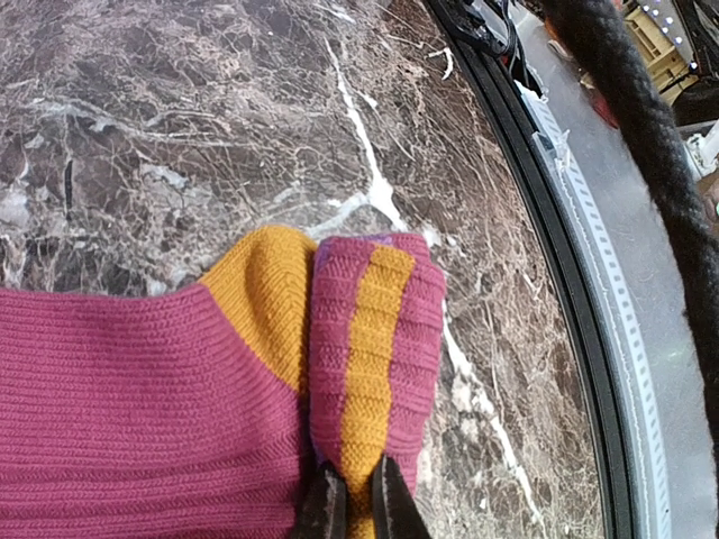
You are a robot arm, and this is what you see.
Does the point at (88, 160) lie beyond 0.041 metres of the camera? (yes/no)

yes

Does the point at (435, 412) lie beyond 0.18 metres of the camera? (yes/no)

no

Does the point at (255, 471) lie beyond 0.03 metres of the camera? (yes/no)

yes

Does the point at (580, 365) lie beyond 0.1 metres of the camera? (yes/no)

yes

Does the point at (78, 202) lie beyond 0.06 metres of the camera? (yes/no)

yes

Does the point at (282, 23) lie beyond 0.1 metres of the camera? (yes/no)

yes

